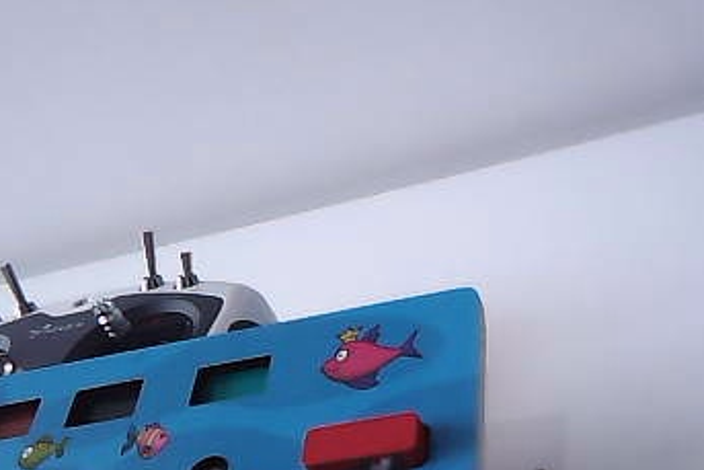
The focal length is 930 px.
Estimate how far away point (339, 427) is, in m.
0.251
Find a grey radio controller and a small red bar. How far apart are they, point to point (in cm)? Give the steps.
Grey radio controller: pixel (76, 335), depth ≈ 36.3 cm
Small red bar: pixel (366, 444), depth ≈ 24.4 cm
Gap in the image plane ≈ 12.4 cm
Depth gap = 36.3 − 24.4 = 11.9 cm
Straight-line distance = √(gap in the image plane² + depth gap²) = √(12.4² + 11.9²) = 17.2 cm
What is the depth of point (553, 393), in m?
0.345
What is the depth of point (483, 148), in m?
0.590
